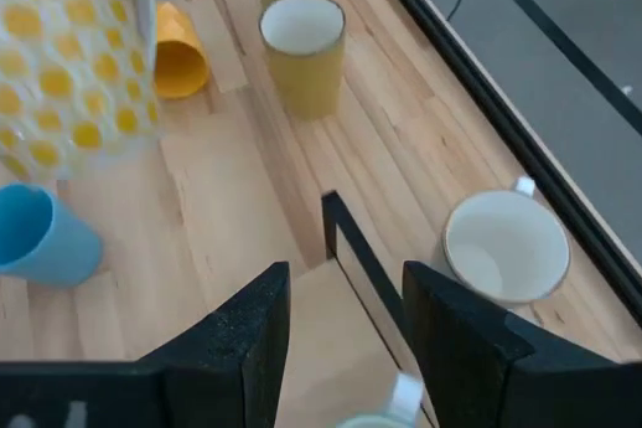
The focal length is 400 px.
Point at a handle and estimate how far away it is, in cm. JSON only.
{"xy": [523, 186], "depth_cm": 35.0}
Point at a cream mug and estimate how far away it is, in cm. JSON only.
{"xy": [505, 237], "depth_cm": 31.8}
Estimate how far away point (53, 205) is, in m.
0.38
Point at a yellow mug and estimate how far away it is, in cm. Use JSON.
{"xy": [182, 66], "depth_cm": 53.6}
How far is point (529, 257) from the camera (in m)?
0.31
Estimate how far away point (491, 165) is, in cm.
47.2
